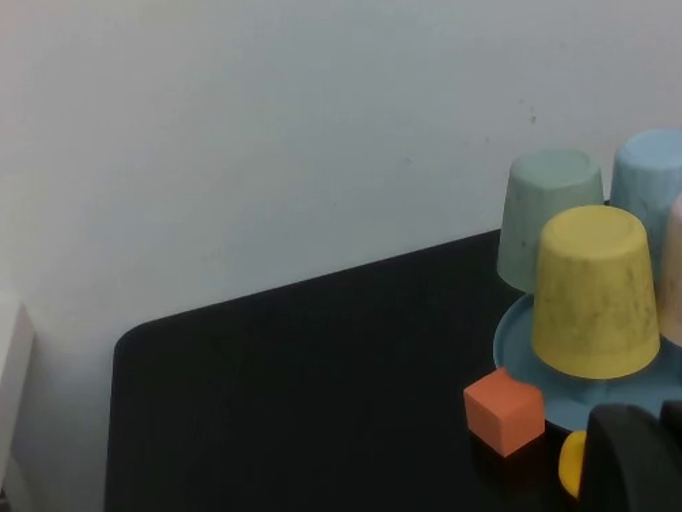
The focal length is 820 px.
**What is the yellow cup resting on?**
The yellow cup is resting on a blue plate.

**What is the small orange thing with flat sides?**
It is an orange cube-shaped block.

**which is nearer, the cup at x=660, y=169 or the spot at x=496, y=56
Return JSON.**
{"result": "cup at x=660, y=169"}

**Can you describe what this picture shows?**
Several pastel-coloured cups stand upside down at the right of a black tabletop against a pale wall, with a blue plate, an orange block and a partly hidden yellow object nearby.

